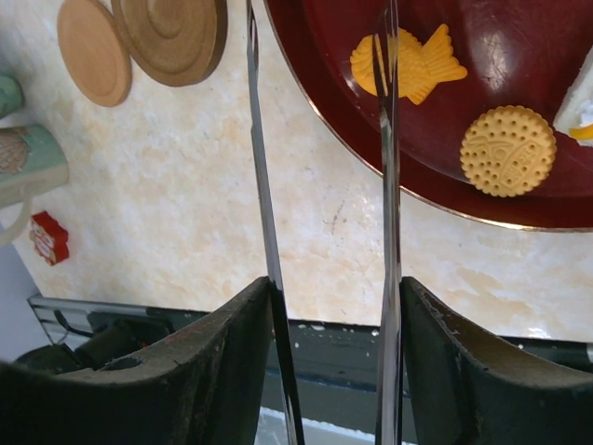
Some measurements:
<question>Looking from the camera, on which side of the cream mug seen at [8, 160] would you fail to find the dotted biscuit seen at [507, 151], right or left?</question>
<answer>Left</answer>
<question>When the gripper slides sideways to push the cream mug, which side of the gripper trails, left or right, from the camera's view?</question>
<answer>Right</answer>
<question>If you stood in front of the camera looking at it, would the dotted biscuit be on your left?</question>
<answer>Yes</answer>
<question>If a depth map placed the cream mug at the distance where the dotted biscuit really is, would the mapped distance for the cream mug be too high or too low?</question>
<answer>Too low</answer>
